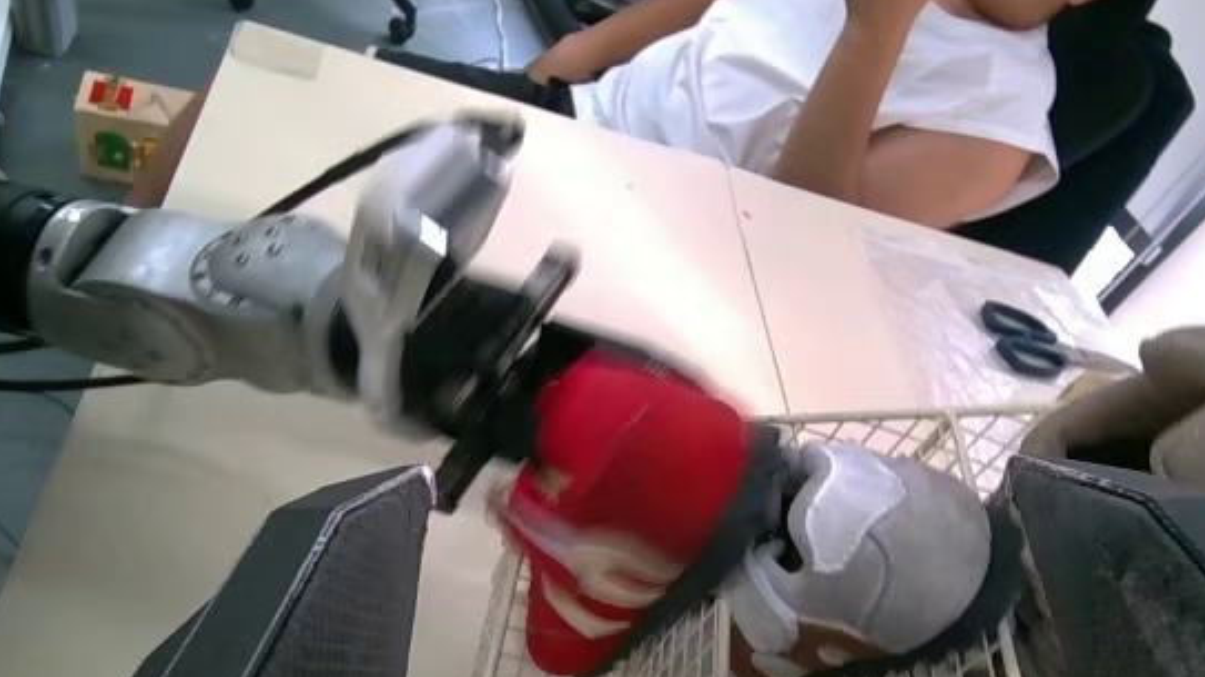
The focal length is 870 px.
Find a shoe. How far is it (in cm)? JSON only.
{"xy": [649, 491], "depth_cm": 23.3}
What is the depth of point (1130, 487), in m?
0.08
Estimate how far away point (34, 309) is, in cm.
32.7
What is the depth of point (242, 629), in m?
0.07
